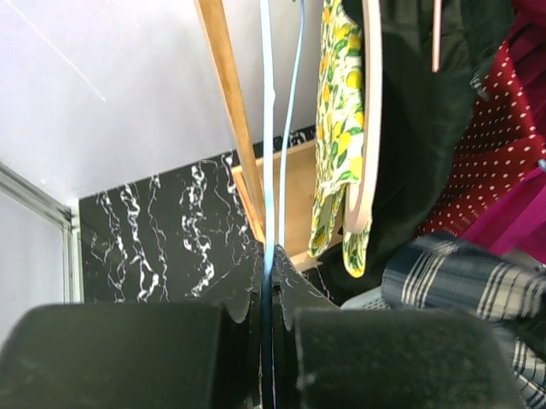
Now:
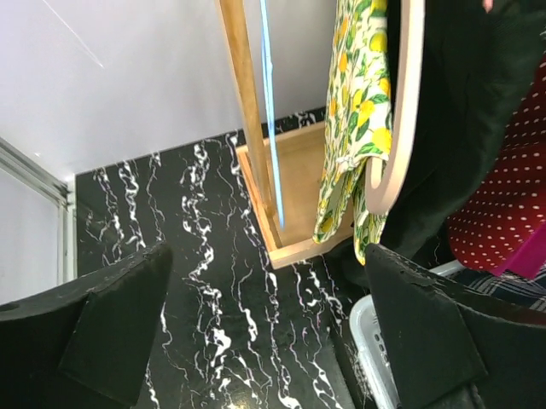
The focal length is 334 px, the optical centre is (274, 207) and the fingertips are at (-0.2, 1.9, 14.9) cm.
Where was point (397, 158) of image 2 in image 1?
[365, 187]
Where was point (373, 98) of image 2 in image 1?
[350, 130]
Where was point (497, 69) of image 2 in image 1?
[439, 110]
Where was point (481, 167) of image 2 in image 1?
[435, 185]
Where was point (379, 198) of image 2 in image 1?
[354, 221]
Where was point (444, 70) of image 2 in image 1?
[403, 107]
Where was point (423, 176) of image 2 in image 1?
[394, 191]
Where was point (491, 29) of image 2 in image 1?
[433, 78]
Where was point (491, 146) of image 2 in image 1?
[441, 169]
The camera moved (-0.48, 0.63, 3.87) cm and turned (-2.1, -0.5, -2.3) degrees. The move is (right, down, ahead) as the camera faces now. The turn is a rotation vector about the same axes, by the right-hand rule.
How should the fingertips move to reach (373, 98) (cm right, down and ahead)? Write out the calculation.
Match in image 1: (350, 130)
Lens distortion: small
Corrected for the turn = (350, 130) rotated by (2.1, 0.5, 2.3) degrees = (357, 120)
Disparity in y = 120 - 98 = 22 px
Pixels from centre = 120 - 207 = -87 px
Depth = (focal length × move down - pixels from centre × move ahead) / disparity = (334 × 0.63 - (-87) × 3.87) / 22 = (210.42 - (-336.69)) / 22 = 547.11 / 22 = 24.9 cm
Right of the camera = (x - centre x) × depth / focal length = (373 - 274) × 24.9 / 334 = 7.4 cm
Down from the camera = (y - centre y) × depth / focal length = (98 - 207) × 24.9 / 334 = -8.1 cm
Offset = (right, down, depth) - fingertips = (7.4, -8.1, 24.9) - (-0.2, 1.9, 14.9) = (7.6, -10.0, 10.0) cm
Between the fingers? no
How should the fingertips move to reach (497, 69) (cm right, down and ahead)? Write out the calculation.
Match in image 1: (439, 110)
Lens distortion: small
Corrected for the turn = (439, 110) rotated by (2.1, 0.5, 2.3) degrees = (449, 103)
Disparity in x = 449 - 497 = -48 px
Pixels from centre = 449 - 274 = 175 px
Depth = (focal length × move right - pixels from centre × move ahead) / disparity = (334 × (-0.48) - 175 × 3.87) / (-48) = (-160.32 - 677.25) / (-48) = -837.57 / (-48) = 17.4 cm
Right of the camera ≈ 11.8 cm
Down from the camera ≈ -7.3 cm
Offset = (right, down, depth) - fingertips = (11.8, -7.3, 17.4) - (-0.2, 1.9, 14.9) = (12.0, -9.2, 2.5) cm
Between the fingers? no
